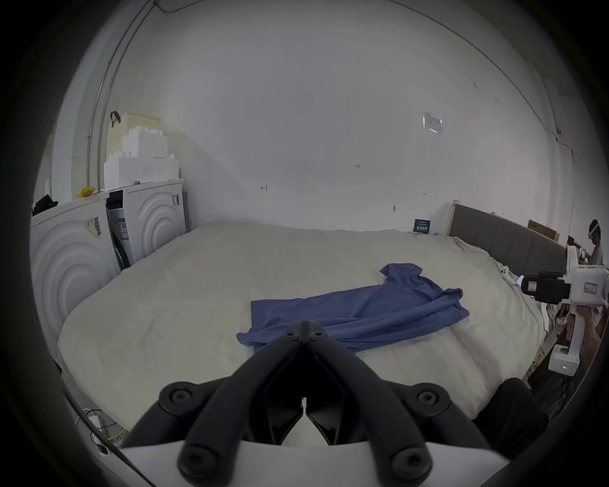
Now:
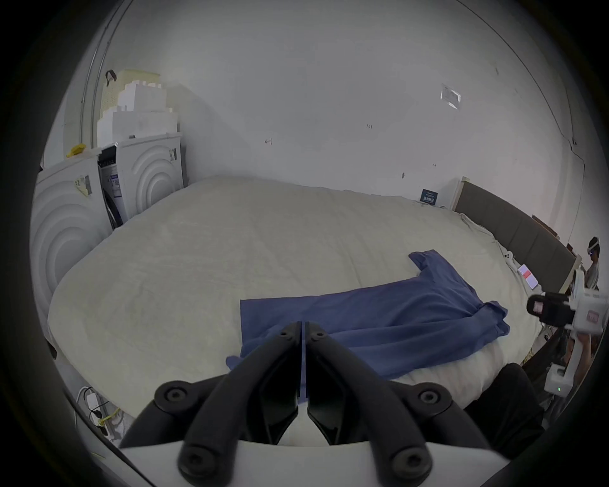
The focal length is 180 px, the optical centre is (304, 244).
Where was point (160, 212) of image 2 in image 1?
[165, 257]
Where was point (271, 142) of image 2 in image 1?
[266, 188]
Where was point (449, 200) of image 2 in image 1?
[443, 226]
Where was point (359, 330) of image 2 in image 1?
hidden
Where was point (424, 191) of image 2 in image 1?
[417, 221]
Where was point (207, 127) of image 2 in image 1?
[207, 174]
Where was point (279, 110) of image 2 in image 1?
[272, 157]
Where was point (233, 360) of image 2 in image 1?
hidden
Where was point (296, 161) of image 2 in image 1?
[291, 205]
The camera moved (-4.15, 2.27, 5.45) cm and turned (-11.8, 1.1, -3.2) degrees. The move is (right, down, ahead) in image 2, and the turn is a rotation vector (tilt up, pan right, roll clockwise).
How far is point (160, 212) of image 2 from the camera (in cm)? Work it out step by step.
In image 1: (165, 257)
Lens distortion: too large to triangulate
Depth by eye ≈ 56.3 cm
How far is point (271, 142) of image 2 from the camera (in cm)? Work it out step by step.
In image 1: (266, 188)
Lens distortion: too large to triangulate
Depth by eye ≈ 104.0 cm
